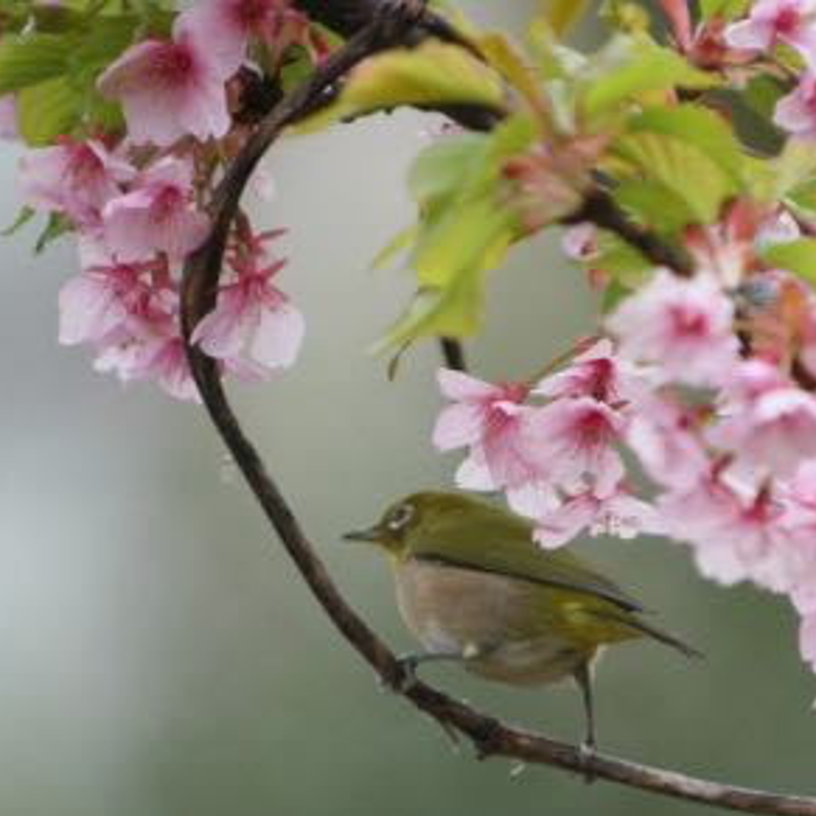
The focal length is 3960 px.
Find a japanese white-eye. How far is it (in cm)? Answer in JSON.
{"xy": [503, 595], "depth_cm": 118.5}
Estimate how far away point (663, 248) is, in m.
0.698
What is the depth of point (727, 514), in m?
0.692
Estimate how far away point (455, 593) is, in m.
1.216
